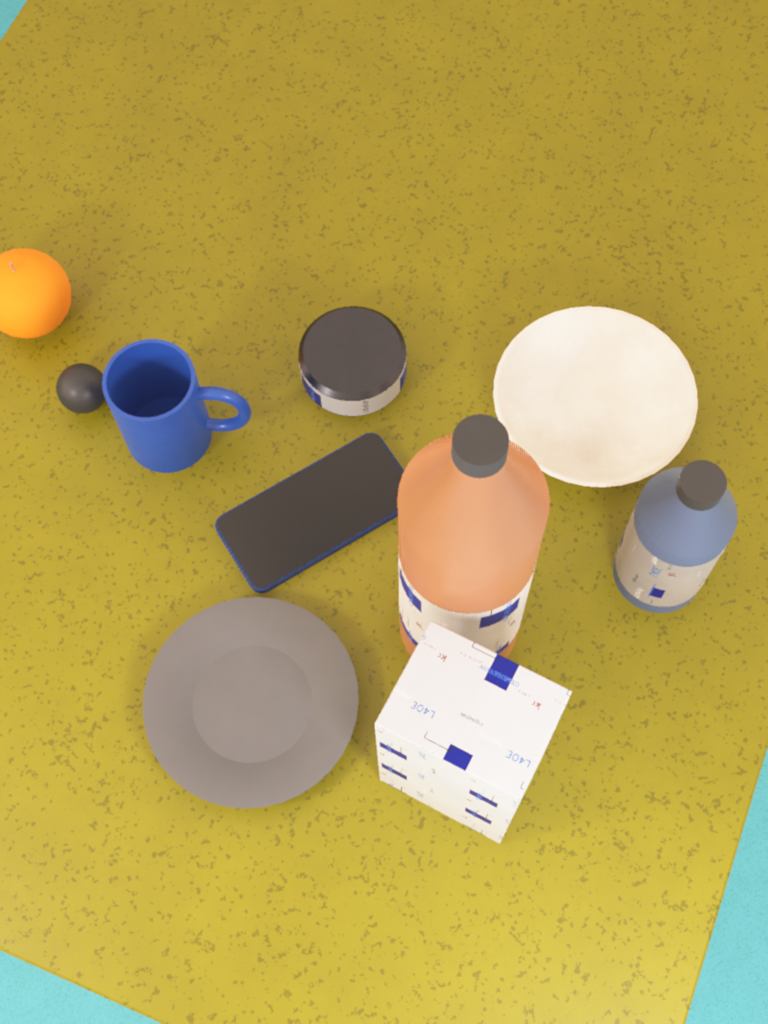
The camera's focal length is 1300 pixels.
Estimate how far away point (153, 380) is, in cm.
101.3
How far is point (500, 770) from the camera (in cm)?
75.5
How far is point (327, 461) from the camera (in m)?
1.011
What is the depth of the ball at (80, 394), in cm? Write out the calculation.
Actual span ~ 3.9 cm
Endpoints: (77, 363), (83, 413)
Span in pixels = sqrt((83 - 77)**2 + (413 - 363)**2) = 50 px
Distance = focal length * actual span / span in pixels = 1300 * 3.9 / 50 = 101.4 cm
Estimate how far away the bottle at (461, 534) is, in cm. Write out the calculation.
Actual span ~ 8.4 cm
Endpoints: (398, 533), (542, 537)
Span in pixels = sqrt((542 - 398)**2 + (537 - 533)**2) = 144 px
Distance = focal length * actual span / span in pixels = 1300 * 8.4 / 144 = 75.8 cm
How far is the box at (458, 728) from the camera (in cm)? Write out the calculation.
Actual span ~ 9.4 cm
Endpoints: (391, 695), (536, 767)
Span in pixels = sqrt((536 - 391)**2 + (767 - 695)**2) = 162 px
Distance = focal length * actual span / span in pixels = 1300 * 9.4 / 162 = 75.4 cm
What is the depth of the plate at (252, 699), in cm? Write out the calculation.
Actual span ~ 15.4 cm
Endpoints: (173, 779), (327, 626)
Span in pixels = sqrt((327 - 173)**2 + (779 - 626)**2) = 217 px
Distance = focal length * actual span / span in pixels = 1300 * 15.4 / 217 = 92.3 cm
